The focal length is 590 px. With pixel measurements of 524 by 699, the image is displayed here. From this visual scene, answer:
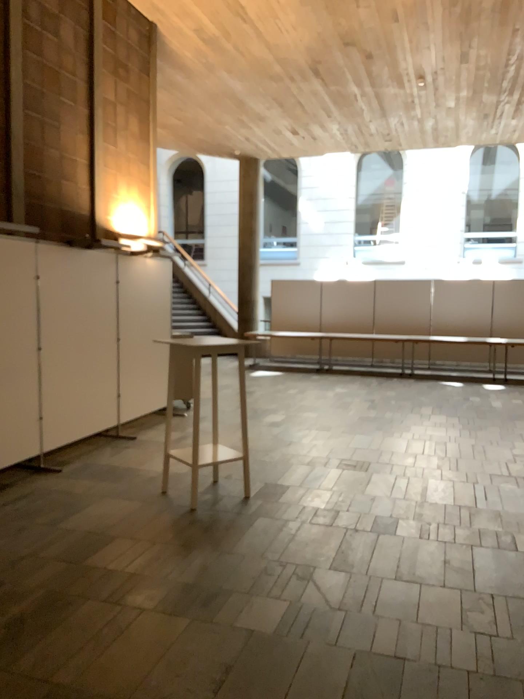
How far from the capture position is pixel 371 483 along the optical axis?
4.59 metres

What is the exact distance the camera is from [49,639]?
2562 millimetres

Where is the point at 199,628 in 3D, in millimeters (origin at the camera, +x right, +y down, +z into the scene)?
(-279, 1292, 2648)

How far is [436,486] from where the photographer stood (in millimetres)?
4535

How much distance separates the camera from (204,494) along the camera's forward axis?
438cm

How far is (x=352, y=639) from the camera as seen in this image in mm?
2574

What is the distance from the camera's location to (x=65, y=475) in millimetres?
4723

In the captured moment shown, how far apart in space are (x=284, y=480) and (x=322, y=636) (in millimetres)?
2063

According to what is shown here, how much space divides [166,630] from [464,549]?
186 centimetres

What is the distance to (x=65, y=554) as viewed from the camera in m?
3.37

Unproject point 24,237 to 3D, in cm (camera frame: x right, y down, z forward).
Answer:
(-194, -85, 480)

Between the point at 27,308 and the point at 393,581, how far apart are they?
348cm

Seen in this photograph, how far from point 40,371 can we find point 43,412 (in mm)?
355

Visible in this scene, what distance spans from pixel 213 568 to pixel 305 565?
0.51 metres

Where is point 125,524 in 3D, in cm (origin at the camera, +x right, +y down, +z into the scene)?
(-87, 118, 379)

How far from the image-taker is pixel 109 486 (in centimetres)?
449

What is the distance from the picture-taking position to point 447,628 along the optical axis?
2.67 metres
